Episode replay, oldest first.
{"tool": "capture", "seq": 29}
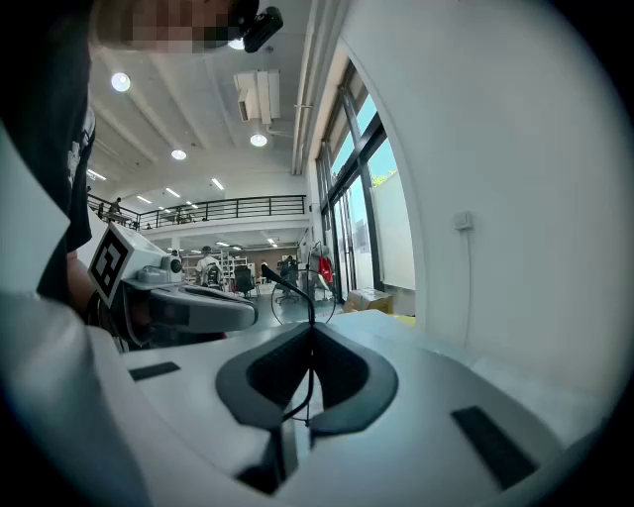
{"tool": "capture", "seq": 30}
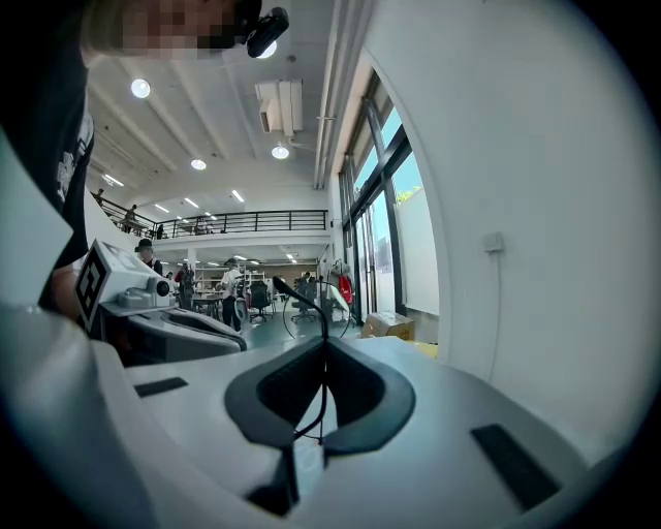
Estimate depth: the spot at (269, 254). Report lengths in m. 5.5 metres
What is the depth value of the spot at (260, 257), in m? 5.5 metres
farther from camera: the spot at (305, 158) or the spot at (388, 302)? the spot at (305, 158)
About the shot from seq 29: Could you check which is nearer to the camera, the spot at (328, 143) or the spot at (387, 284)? the spot at (387, 284)
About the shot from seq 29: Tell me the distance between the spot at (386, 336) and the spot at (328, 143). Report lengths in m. 4.9 metres
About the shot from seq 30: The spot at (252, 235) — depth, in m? 5.0 metres
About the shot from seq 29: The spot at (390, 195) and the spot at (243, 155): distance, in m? 5.4 metres
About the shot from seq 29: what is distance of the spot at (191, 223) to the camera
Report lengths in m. 4.6 metres
